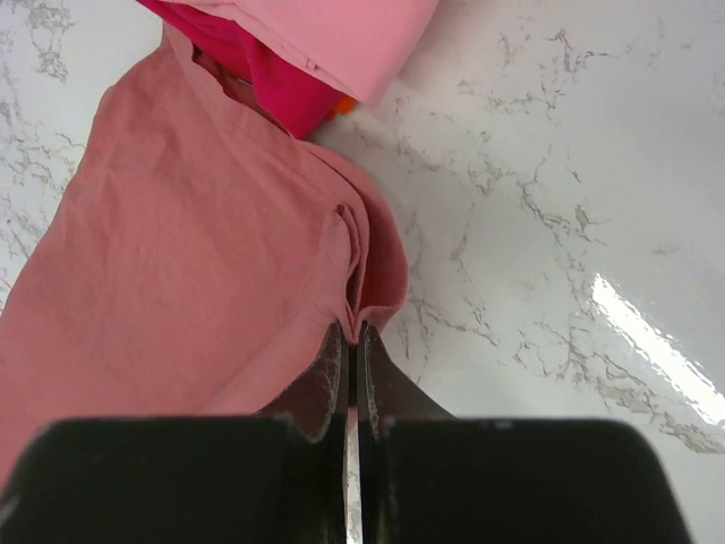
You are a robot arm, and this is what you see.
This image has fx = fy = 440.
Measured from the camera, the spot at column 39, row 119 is 42 cm away.
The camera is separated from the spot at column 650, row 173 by 22 cm.
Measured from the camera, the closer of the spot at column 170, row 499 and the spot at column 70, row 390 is the spot at column 170, row 499.
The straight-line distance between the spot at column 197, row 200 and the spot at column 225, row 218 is 3 cm.
